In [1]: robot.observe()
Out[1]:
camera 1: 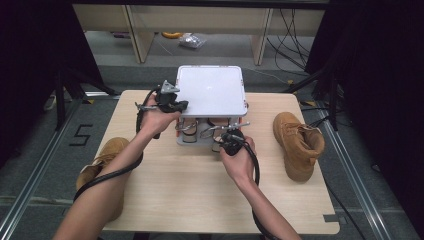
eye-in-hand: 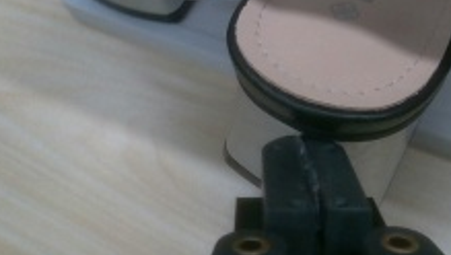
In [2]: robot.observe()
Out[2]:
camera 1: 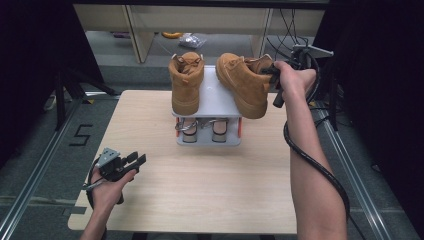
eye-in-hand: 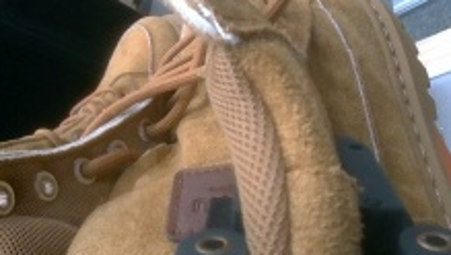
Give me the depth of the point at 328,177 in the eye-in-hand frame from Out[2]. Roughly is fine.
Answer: 3 inches
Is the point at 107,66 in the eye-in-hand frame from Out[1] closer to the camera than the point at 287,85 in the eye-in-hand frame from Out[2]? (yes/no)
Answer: no
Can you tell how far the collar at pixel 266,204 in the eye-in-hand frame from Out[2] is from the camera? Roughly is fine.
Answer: 3 inches
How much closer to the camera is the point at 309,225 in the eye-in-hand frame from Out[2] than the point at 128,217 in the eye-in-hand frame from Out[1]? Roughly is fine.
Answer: 5 inches
